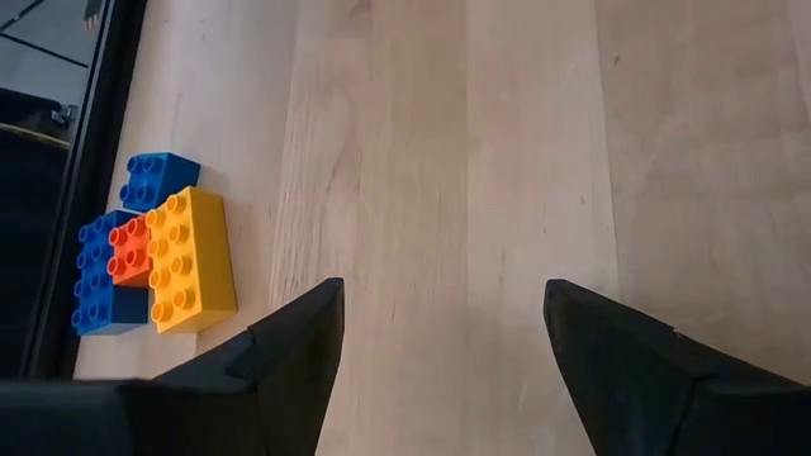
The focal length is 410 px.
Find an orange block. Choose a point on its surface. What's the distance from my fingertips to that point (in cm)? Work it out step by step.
Where the fingertips would meet: at (447, 303), depth ≈ 11.0 cm
Orange block: at (128, 265), depth ≈ 20.3 cm
Forward = object depth - fingertip depth = 20.3 - 11.0 = 9.3 cm
Right of the fingertips ≈ -15.0 cm
Down from the fingertips ≈ -0.2 cm
Straight-line distance = sqrt(forward^2 + right^2 + down^2) = sqrt(9.3^2 + (-15.0)^2 + (-0.2)^2) = 17.7 cm
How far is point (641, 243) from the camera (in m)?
0.12
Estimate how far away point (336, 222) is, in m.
0.17
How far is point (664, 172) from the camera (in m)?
0.12
